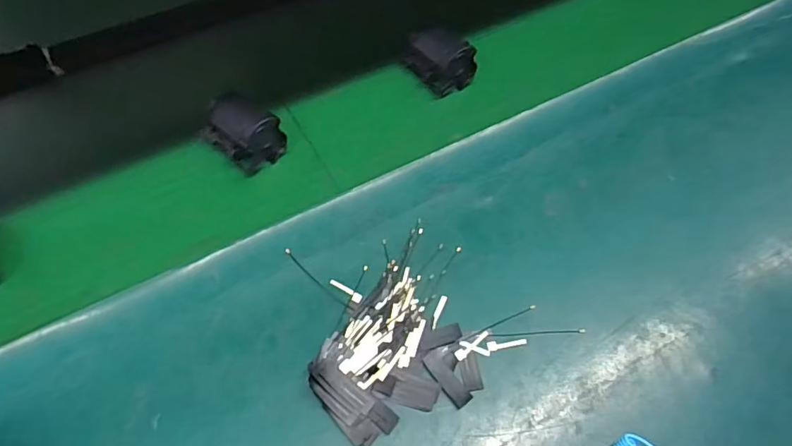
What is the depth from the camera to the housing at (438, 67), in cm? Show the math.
Edges: (412, 34), (468, 85)
True size parallel to the image plane ≈ 7.7 cm
Size in the image = sqrt((468 - 412)^2 + (85 - 34)^2) = 76 px
Focal length ≈ 510 px
Depth = focal length * true size / size in the image = 510 * 7.7 / 76 = 51.7 cm
